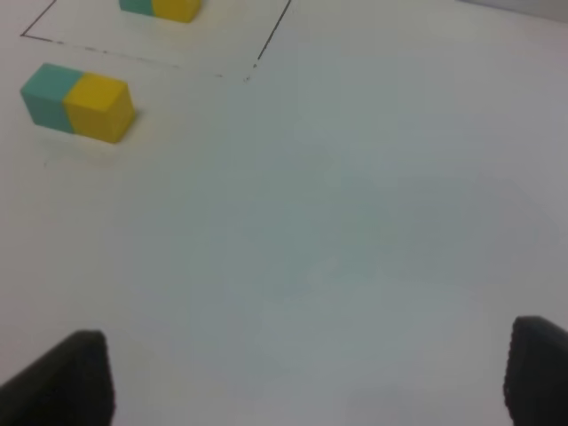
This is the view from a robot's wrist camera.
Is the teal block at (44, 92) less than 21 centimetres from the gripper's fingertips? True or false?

false

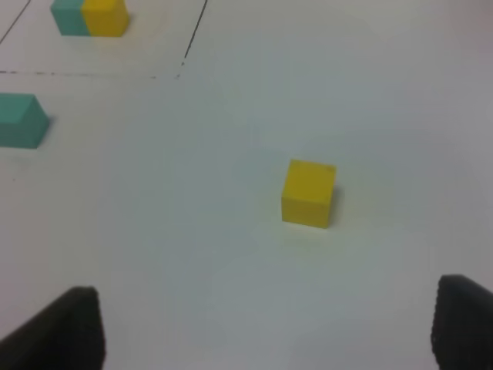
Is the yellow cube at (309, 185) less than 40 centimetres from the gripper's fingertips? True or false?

true

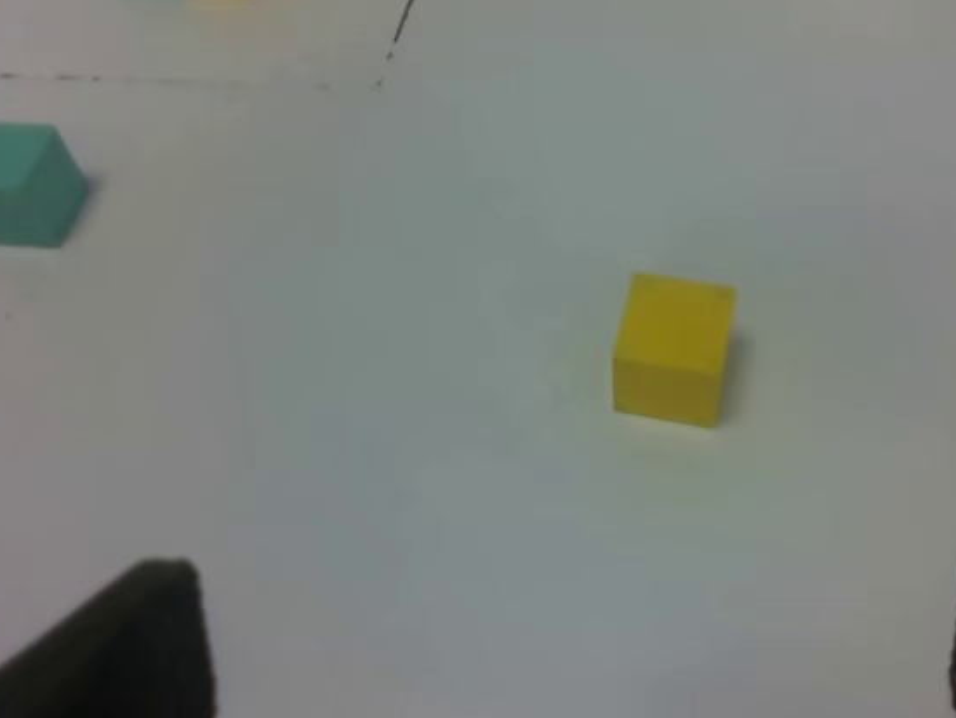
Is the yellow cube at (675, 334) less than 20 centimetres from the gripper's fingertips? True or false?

false

